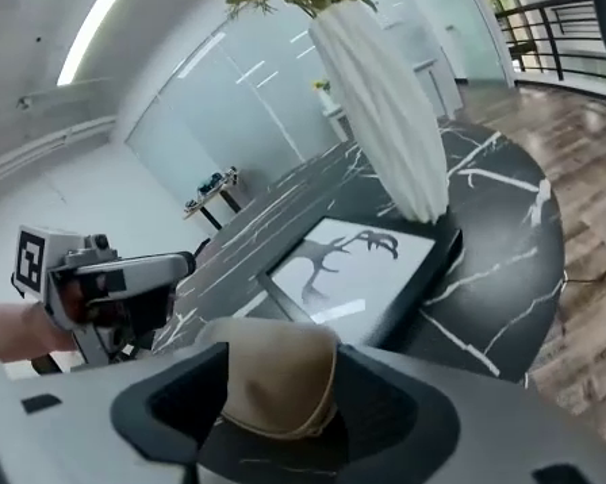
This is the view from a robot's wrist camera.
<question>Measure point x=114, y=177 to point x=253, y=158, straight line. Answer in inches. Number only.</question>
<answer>89.7</answer>
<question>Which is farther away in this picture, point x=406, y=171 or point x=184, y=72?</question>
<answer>point x=184, y=72</answer>
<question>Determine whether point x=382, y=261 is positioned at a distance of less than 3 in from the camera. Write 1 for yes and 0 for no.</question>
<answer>0</answer>
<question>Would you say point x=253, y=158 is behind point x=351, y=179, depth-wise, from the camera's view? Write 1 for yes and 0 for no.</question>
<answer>1</answer>
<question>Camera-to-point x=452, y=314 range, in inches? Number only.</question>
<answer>4.9</answer>
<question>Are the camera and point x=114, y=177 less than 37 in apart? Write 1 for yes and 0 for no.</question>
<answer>0</answer>
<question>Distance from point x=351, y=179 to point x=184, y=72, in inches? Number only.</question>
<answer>120.2</answer>
